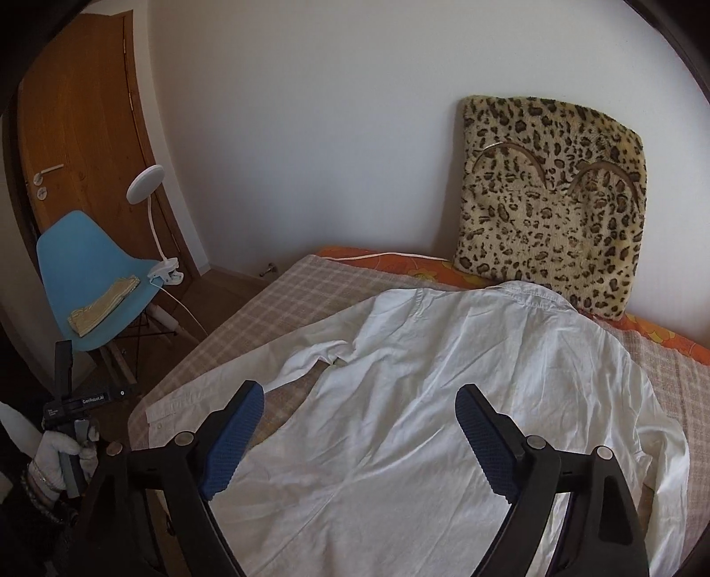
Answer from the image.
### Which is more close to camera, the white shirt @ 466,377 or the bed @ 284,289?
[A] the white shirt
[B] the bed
[A]

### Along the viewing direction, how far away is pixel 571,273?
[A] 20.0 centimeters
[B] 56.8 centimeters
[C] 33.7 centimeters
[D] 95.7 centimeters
[C]

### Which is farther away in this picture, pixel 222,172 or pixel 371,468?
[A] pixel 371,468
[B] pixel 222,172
[B]

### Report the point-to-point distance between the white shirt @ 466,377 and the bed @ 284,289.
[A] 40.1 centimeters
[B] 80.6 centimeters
[A]

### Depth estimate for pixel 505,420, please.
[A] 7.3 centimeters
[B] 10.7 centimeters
[A]

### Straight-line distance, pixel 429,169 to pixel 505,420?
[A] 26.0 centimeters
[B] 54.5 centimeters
[B]

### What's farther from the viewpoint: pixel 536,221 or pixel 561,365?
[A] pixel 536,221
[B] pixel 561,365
[A]

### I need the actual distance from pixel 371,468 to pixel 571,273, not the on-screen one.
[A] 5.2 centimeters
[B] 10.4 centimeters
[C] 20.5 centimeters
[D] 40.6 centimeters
[D]

